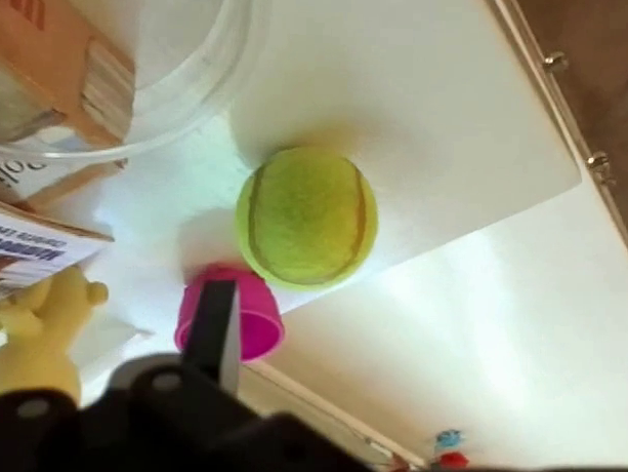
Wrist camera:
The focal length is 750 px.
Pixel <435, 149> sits 35.0 cm from the camera.
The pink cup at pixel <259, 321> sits 40.1 cm from the camera.
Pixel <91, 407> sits 11.7 cm from the camera.
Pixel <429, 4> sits 28.4 cm from the camera.
